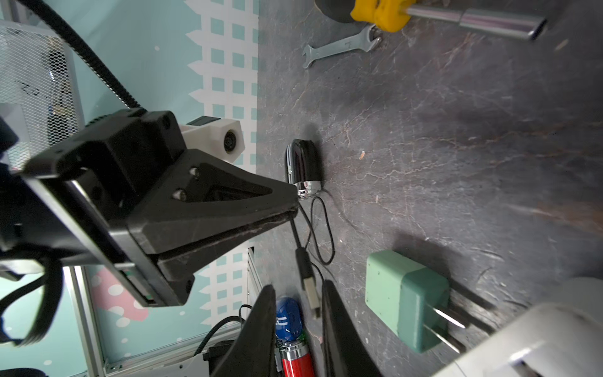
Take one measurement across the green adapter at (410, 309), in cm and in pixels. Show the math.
Real span: about 4.7 cm
Opposite edges: (390, 329), (443, 277)
Apparent span = sqrt((443 - 390)^2 + (329 - 277)^2) = 74 px
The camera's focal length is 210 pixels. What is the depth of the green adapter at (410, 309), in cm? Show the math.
Depth = focal length * real span / apparent span = 210 * 4.7 / 74 = 13.3 cm
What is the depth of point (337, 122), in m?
0.226
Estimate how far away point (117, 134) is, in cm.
10.1
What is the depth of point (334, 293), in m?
0.088
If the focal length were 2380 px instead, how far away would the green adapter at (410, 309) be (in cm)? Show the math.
Depth = focal length * real span / apparent span = 2380 * 4.7 / 74 = 151.2 cm
